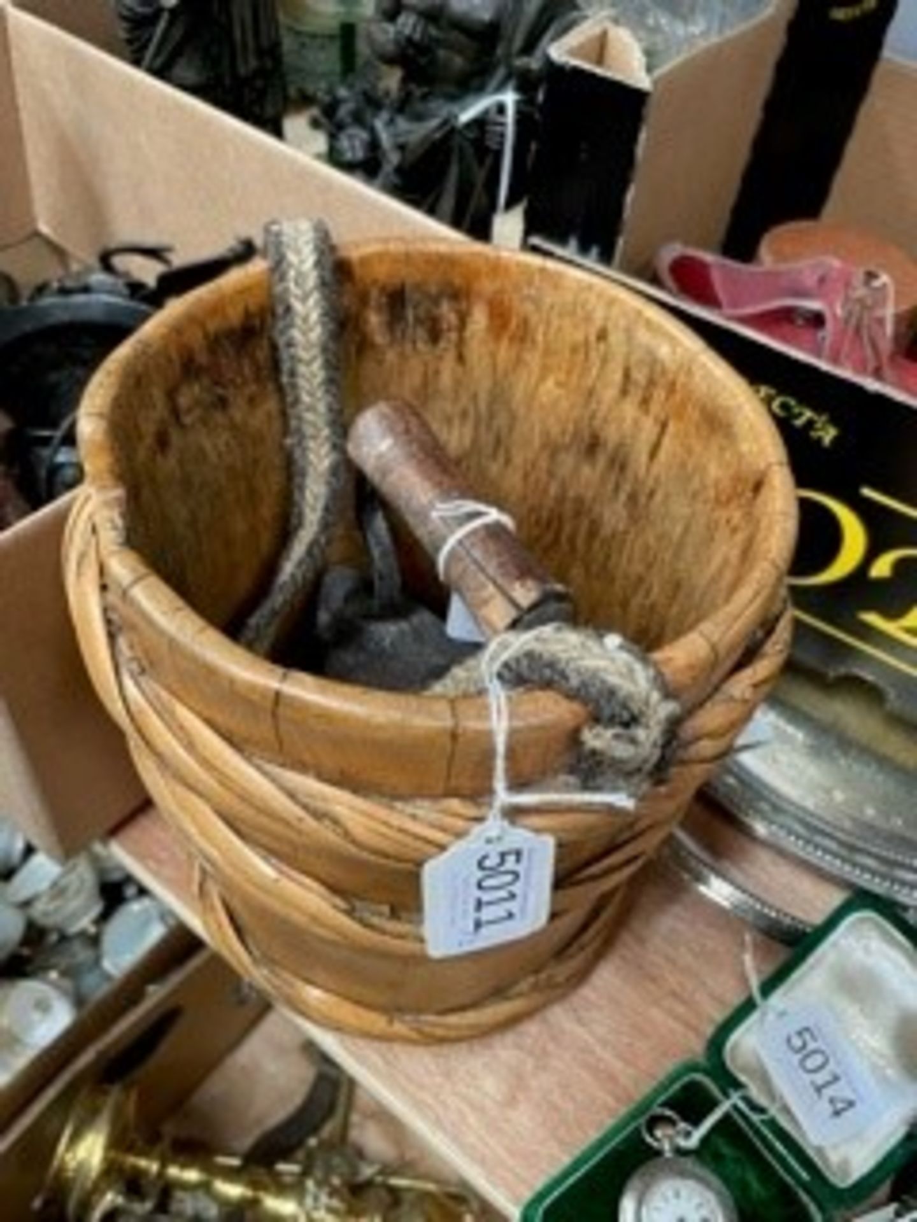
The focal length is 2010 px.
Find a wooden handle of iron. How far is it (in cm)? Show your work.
Pixel: (433, 522)
Endpoints: (362, 412), (538, 622)
Span in pixels = √((538 - 362)² + (622 - 412)²) = 274 px
Real span ≈ 9.9 cm
Distance from the camera = focal length × real span / span in pixels = 2010 × 9.9 / 274 = 72.6 cm
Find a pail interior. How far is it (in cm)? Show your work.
Pixel: (494, 400)
Endpoints: (113, 400), (782, 458)
Span in pixels = √((782 - 113)² + (458 - 400)²) = 672 px
Real span ≈ 26.0 cm
Distance from the camera = focal length × real span / span in pixels = 2010 × 26.0 / 672 = 77.8 cm
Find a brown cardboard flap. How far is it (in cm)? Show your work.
Pixel: (164, 159)
Endpoints: (21, 111), (439, 232)
Span in pixels = √((439 - 21)² + (232 - 111)²) = 435 px
Real span ≈ 22.7 cm
Distance from the camera = focal length × real span / span in pixels = 2010 × 22.7 / 435 = 104.9 cm
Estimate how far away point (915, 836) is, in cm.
89.3
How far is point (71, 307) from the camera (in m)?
0.969
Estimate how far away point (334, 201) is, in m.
0.933
